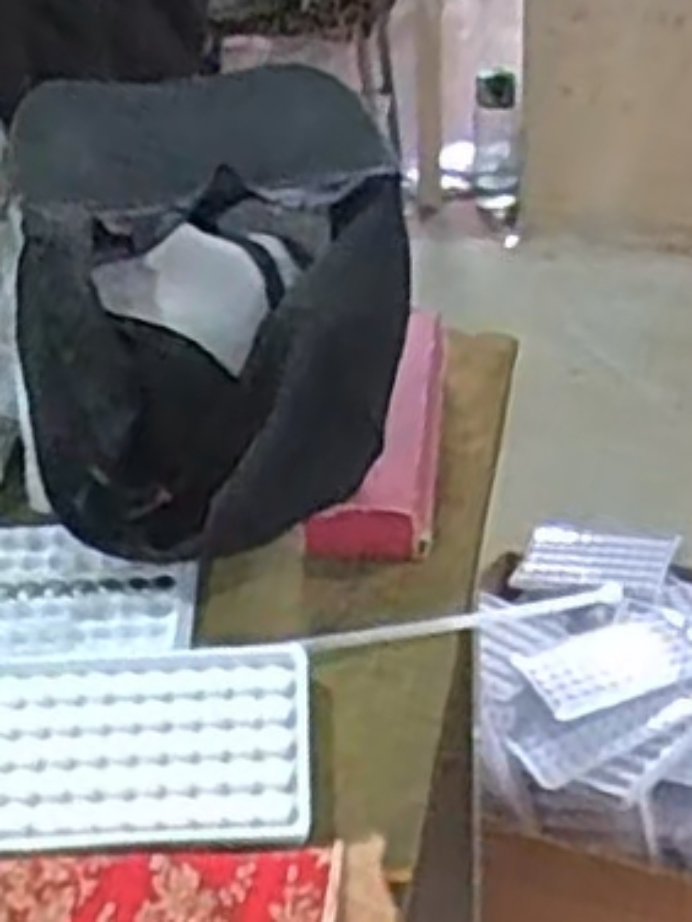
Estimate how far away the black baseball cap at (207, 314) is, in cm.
67.2
